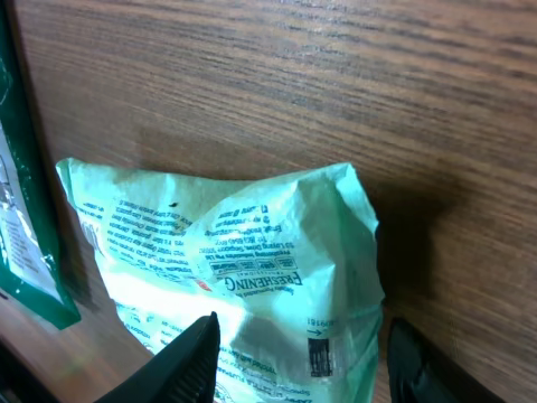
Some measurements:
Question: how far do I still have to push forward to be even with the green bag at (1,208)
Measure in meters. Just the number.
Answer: 0.120

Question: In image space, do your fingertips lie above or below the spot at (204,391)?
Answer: above

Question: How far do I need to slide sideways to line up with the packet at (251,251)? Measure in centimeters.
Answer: left by 1.2

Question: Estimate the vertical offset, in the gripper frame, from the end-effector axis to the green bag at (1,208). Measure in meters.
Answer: down by 0.022

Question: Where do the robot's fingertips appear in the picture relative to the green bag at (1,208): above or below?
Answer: below

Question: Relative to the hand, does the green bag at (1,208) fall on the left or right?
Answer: left

